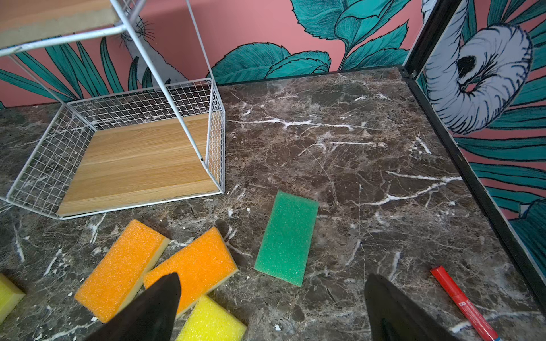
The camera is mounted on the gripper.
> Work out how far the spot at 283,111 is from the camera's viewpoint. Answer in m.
0.43 meters
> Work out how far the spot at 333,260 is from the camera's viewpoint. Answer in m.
0.28 meters
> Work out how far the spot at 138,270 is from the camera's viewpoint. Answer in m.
0.28 meters
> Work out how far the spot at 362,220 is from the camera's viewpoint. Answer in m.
0.30 meters
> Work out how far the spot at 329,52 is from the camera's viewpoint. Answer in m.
0.48 meters
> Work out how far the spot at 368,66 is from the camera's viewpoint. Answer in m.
0.51 meters
